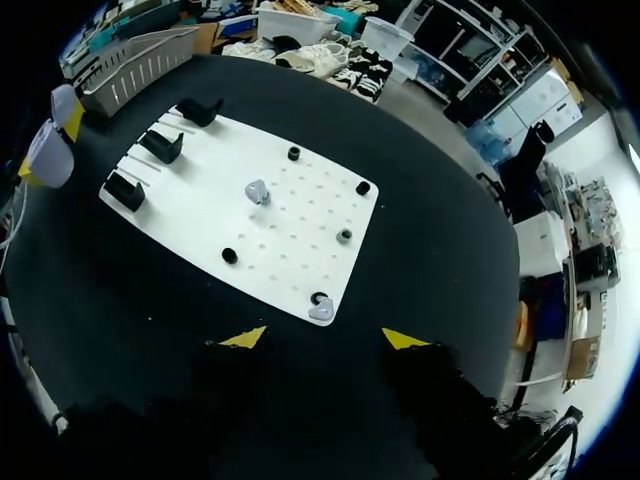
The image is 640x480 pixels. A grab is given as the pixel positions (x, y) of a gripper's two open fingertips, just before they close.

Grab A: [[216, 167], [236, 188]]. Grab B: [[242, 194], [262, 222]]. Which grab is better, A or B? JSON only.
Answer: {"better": "B", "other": "misses"}

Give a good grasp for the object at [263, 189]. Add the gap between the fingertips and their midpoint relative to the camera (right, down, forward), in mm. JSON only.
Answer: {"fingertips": [[234, 187], [280, 221]], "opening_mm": 54, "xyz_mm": [-58, -41, 172]}

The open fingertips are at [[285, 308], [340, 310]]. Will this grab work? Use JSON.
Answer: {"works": true}

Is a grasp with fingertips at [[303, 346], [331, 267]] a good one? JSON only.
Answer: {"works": true}

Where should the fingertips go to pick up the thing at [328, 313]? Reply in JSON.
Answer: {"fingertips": [[313, 280], [314, 331]]}

